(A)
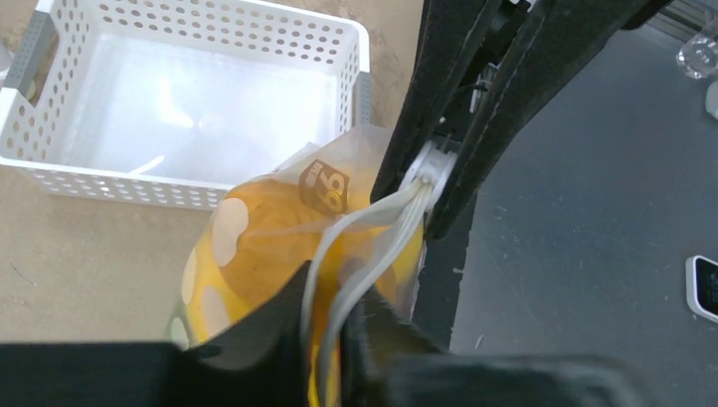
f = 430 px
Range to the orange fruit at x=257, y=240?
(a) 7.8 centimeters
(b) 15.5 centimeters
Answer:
b
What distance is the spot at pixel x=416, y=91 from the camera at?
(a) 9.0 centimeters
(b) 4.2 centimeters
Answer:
a
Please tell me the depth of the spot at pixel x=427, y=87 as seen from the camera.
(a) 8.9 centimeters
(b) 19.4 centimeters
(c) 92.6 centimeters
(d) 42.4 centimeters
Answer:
a
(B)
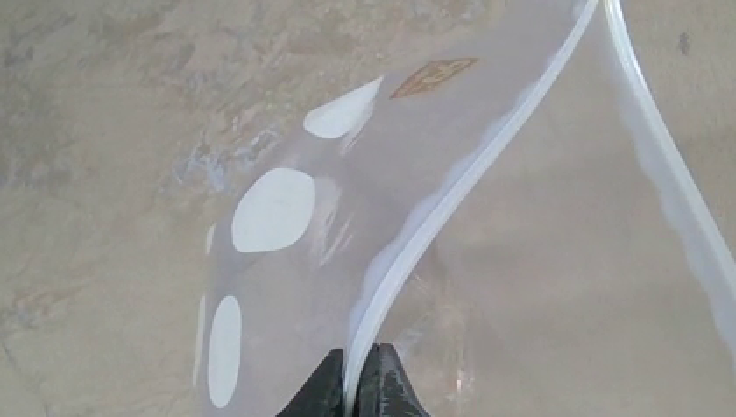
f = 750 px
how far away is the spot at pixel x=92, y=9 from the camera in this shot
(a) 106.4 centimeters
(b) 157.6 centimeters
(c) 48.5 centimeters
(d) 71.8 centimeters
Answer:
c
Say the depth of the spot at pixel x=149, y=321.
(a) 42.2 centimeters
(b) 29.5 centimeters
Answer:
a
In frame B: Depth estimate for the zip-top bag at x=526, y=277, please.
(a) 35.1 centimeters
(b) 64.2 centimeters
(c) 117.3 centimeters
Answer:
a
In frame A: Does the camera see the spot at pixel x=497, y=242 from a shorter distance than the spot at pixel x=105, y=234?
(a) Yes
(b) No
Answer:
b
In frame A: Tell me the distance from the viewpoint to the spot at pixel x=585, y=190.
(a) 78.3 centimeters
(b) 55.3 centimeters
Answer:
b
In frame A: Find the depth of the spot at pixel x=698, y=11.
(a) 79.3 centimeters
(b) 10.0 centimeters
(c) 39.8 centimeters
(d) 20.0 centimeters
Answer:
a
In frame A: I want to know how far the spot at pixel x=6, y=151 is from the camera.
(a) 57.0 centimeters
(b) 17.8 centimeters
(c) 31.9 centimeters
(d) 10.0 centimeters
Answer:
c
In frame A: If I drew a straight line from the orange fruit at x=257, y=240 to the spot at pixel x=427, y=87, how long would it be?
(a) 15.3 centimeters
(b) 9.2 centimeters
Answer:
b
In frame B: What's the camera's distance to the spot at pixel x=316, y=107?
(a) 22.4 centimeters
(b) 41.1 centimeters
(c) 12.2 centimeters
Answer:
b
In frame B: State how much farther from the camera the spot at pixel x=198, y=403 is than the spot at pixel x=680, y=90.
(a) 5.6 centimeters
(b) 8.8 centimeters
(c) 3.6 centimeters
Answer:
a
